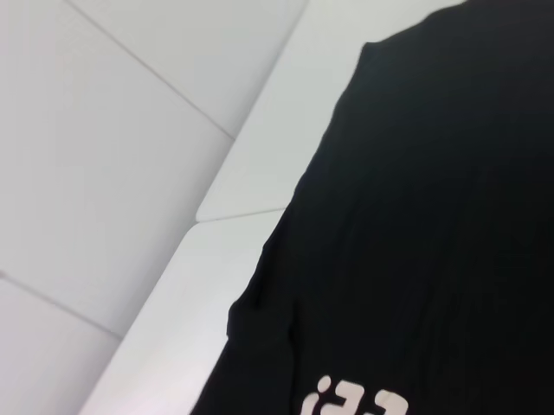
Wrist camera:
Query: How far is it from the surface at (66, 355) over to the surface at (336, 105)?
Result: 54.3 cm
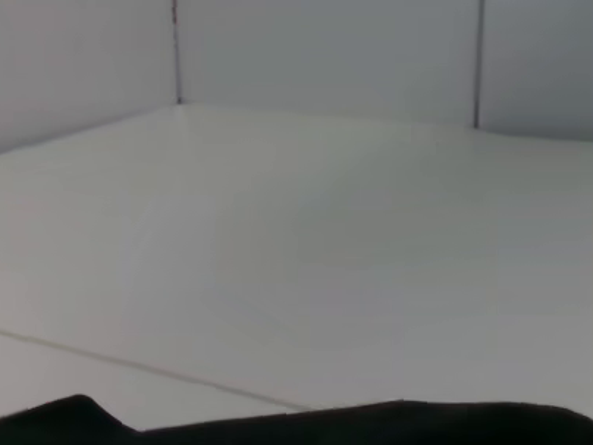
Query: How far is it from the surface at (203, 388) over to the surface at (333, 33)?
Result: 65.3 cm
